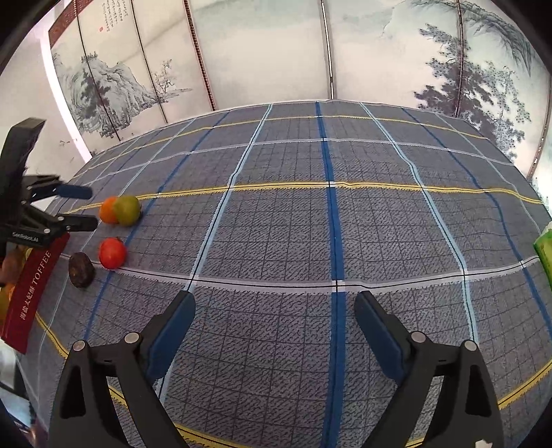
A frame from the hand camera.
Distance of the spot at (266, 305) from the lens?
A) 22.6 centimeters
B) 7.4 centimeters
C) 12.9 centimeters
C)
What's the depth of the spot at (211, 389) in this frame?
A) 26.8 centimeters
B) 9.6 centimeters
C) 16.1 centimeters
B)
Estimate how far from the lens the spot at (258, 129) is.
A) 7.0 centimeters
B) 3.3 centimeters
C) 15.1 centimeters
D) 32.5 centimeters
D)
